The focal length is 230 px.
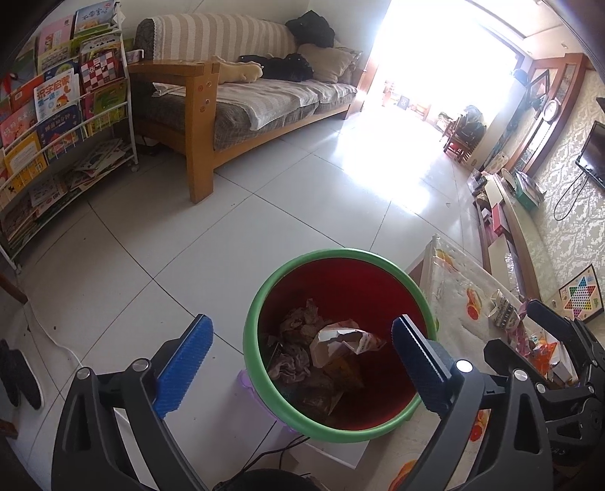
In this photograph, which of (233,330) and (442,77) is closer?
(233,330)

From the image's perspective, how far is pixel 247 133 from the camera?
34.32 inches

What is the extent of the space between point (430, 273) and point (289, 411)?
0.352 m

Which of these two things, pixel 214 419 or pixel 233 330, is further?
pixel 233 330

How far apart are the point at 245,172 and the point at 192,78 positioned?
629mm

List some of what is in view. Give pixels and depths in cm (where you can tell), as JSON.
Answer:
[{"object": "cable", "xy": [57, 340]}, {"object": "pink snack carton", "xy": [340, 340], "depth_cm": 24.0}]

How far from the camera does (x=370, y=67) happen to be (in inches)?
69.07

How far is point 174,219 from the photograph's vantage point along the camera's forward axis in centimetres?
83.8

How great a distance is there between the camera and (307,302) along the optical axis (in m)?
0.381

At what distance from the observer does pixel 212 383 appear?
21.58 inches

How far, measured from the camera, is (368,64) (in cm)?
166.7

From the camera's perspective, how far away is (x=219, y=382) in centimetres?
55.5

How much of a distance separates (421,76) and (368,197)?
13.278ft

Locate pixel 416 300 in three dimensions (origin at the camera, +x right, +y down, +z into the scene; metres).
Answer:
(0.158, 0.064, 0.292)

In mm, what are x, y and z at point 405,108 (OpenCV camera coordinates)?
(2066, -2959, 3689)

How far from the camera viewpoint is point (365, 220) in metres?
1.127

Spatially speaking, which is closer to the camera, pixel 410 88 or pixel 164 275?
pixel 164 275

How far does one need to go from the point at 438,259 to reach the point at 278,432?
60.3 centimetres
